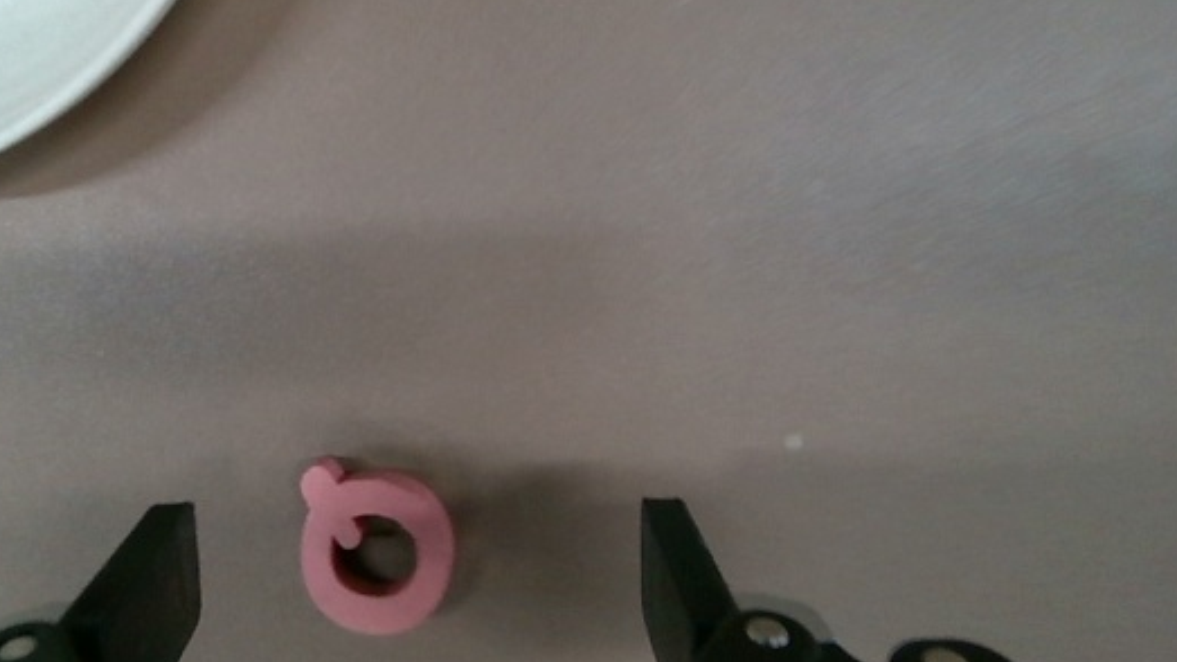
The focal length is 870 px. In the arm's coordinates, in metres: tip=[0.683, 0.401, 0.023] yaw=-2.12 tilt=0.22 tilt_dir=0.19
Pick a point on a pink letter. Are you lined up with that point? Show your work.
Pink letter: pixel (376, 546)
Going straight down, the gripper lands at: (435, 499)
Offset right in the picture ≈ -0.015 m
Offset up in the picture ≈ -0.012 m
Picture right, in the arm's axes = (cos(yaw), sin(yaw)) = (cos(-2.12), sin(-2.12)) = (-0.522, -0.853)
Picture up, in the arm's axes = (-sin(yaw), cos(yaw)) = (0.853, -0.522)
Move = offset right × picture right + offset up × picture up = -0.015 × (-0.522, -0.853) + (-0.012) × (0.853, -0.522) = (-0.002, 0.019) m
Target = tip + move = (0.683, 0.401) + (-0.002, 0.019) = (0.681, 0.420) m
Length of the move = √((-0.002)² + 0.019²) = 0.019 m
Lined up (within 0.02 m)? 0.019 < 0.02, so yes
